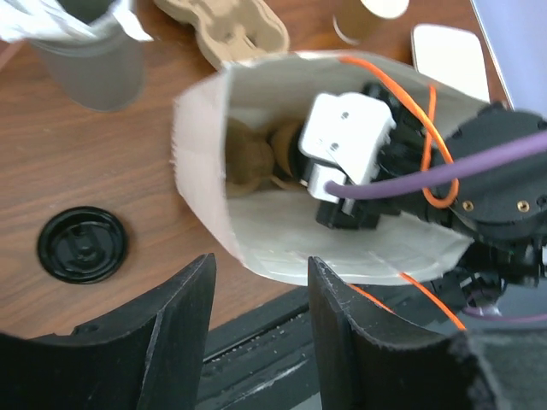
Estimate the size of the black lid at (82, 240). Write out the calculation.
Real span ~ 8.7 cm
Opposite edges: (82, 207), (82, 284)
Apparent span = 284 - 207 = 77 px
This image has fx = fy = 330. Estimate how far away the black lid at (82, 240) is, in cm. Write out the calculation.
Distance from the camera = focal length * real span / apparent span = 330 * 8.7 / 77 = 37.3 cm
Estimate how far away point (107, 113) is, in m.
0.42
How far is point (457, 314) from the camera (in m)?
0.56
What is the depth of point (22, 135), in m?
0.39
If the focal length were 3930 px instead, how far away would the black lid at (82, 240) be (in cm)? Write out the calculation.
Distance from the camera = focal length * real span / apparent span = 3930 * 8.7 / 77 = 444.0 cm
